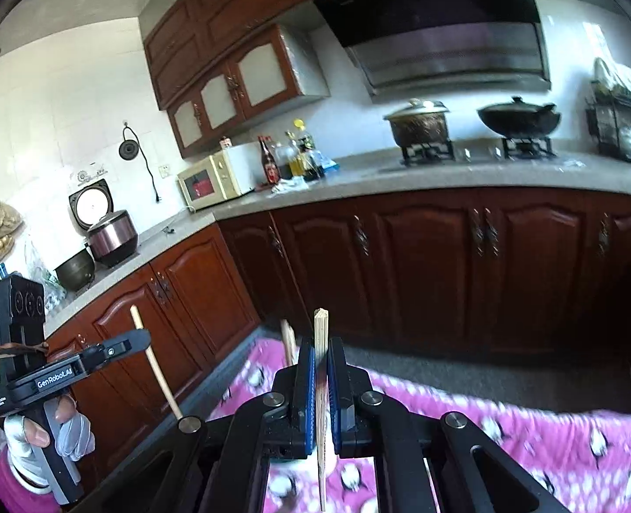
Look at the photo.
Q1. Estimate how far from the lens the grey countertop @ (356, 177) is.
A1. 90.4 cm

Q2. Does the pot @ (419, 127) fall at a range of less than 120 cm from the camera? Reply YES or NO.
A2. YES

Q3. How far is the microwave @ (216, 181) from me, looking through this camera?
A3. 144.5 cm

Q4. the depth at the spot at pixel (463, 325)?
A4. 87.7 cm

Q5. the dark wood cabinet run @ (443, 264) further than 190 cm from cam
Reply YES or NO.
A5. NO

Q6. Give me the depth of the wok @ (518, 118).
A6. 59.0 cm

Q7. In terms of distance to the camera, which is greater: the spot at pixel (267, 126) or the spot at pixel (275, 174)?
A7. the spot at pixel (267, 126)

